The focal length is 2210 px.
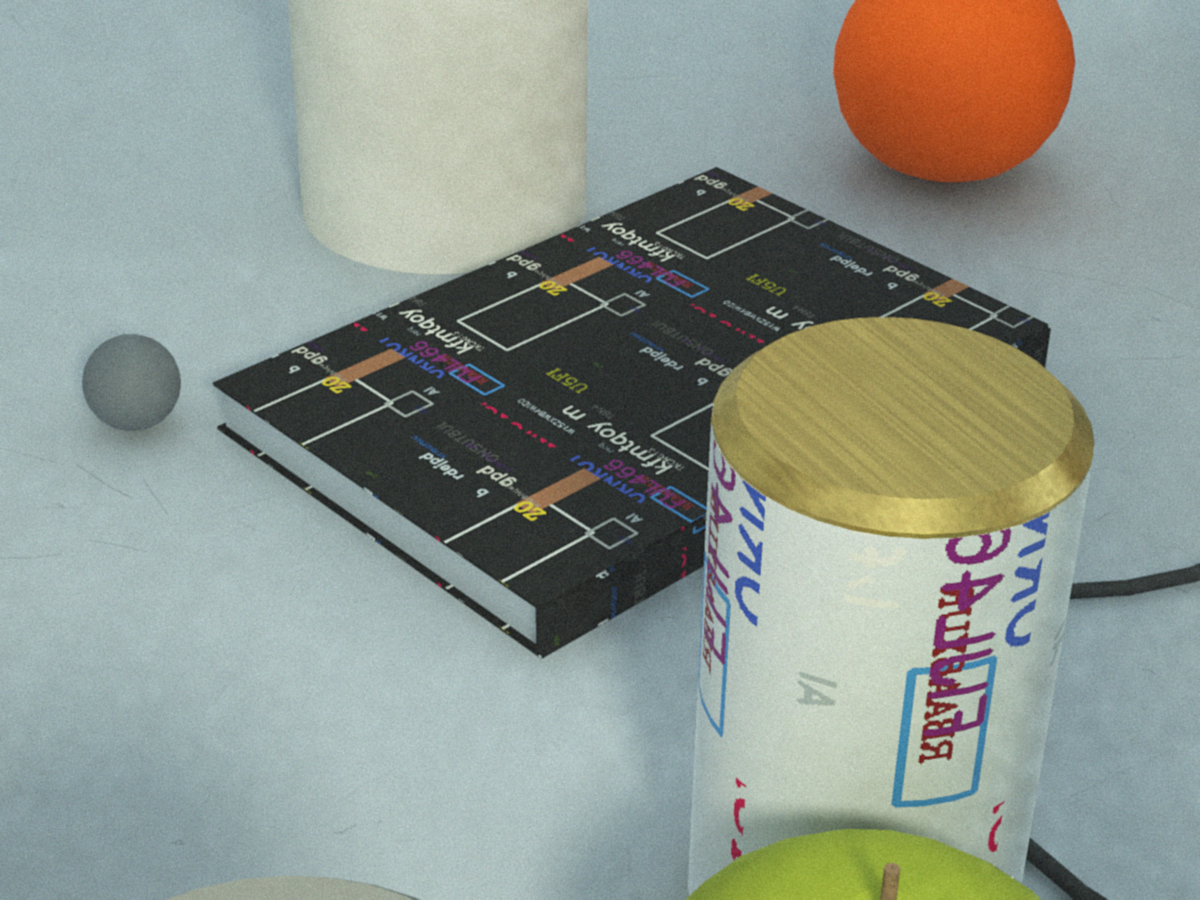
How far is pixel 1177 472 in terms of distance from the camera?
0.58 meters

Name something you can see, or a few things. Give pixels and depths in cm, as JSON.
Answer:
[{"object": "ball", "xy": [131, 382], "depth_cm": 57.4}]

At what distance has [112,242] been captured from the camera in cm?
67.7

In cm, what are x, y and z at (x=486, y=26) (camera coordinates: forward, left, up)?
(62.3, 3.2, 11.9)

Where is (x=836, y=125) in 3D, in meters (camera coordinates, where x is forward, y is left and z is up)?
(0.753, -0.081, 0.111)

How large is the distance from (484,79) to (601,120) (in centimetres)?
12.7

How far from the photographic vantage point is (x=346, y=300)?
2.133 feet

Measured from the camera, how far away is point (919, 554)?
1.176 ft

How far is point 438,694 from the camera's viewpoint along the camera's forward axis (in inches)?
19.80

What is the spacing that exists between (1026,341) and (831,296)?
0.185 feet

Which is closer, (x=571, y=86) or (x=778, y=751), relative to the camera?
(x=778, y=751)

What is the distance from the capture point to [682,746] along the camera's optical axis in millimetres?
489

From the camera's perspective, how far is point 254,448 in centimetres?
58.3

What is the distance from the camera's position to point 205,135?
2.427 feet

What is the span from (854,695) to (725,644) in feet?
0.09

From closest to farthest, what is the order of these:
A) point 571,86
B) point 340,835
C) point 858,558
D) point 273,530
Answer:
point 858,558 < point 340,835 < point 273,530 < point 571,86

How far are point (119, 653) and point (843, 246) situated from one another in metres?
0.25

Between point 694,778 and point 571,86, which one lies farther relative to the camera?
point 571,86
